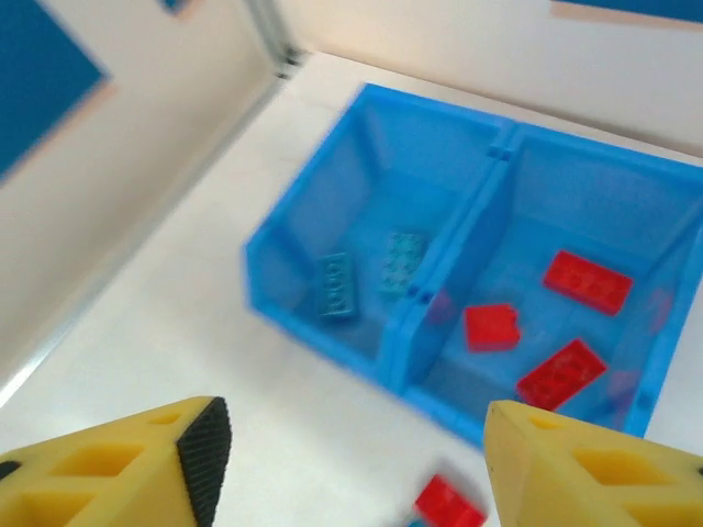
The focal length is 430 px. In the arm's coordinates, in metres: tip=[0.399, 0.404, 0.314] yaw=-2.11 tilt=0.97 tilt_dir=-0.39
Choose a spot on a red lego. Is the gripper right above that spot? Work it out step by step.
Red lego: at (579, 279)
Going straight down, the gripper lands at: (433, 471)
Gap right in the image ≈ 0.140 m
Gap up in the image ≈ 0.149 m
Image right, in the arm's axes = (cos(yaw), sin(yaw)) = (cos(-2.11), sin(-2.11)) = (-0.513, -0.858)
Image up, in the arm's axes = (-sin(yaw), cos(yaw)) = (0.858, -0.513)
Move = gap right · image right + gap up · image up = 0.140 · (-0.513, -0.858) + 0.149 · (0.858, -0.513) = (0.056, -0.197) m
New position = tip + move = (0.399, 0.404) + (0.056, -0.197) = (0.455, 0.207) m
Length of the move = √(0.056² + (-0.197)²) = 0.205 m
Lined up (within 0.02 m)? 0.205 ≥ 0.02, so no
